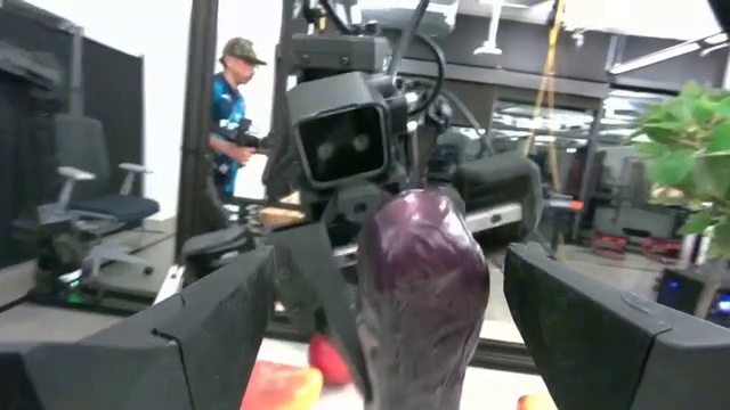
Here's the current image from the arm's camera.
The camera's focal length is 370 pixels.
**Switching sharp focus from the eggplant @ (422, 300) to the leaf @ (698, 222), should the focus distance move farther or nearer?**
Farther

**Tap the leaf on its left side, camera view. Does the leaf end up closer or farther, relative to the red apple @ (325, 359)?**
Farther

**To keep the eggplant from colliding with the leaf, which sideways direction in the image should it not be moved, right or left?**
Right

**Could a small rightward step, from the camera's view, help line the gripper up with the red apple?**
No

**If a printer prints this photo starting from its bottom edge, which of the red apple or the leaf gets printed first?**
The red apple

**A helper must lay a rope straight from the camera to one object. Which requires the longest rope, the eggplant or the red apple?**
The red apple

